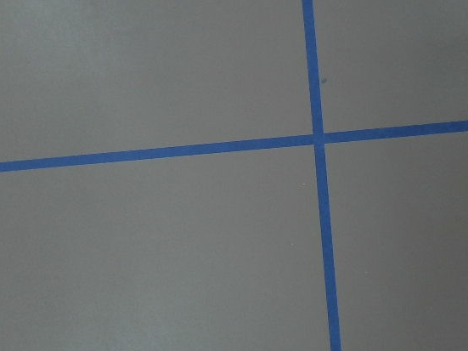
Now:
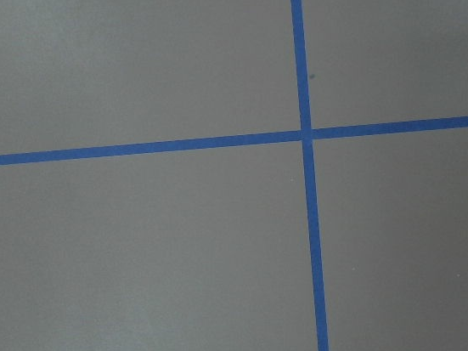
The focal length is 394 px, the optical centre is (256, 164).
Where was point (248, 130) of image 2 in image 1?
[260, 134]
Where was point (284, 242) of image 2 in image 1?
[297, 246]
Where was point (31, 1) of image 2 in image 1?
[48, 10]
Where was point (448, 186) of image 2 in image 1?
[462, 190]
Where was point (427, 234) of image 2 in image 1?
[441, 238]
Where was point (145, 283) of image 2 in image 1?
[160, 286]
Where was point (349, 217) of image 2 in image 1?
[362, 221]
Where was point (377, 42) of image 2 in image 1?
[389, 46]
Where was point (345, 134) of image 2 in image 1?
[357, 138]
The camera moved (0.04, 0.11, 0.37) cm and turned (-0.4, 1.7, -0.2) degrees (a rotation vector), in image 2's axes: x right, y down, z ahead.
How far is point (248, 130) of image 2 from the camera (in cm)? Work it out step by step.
In image 1: (260, 134)
Lens distortion: small
Corrected for the turn = (260, 134) rotated by (0.4, -1.7, 0.2) degrees = (248, 131)
Disparity in y = 131 - 130 = 1 px, too small to triangulate
Depth ~ 38.1 cm
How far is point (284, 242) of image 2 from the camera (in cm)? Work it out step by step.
In image 1: (297, 246)
Lens distortion: small
Corrected for the turn = (297, 246) rotated by (0.4, -1.7, 0.2) degrees = (285, 243)
Disparity in x = 285 - 284 = 1 px, too small to triangulate
Depth ~ 38.0 cm
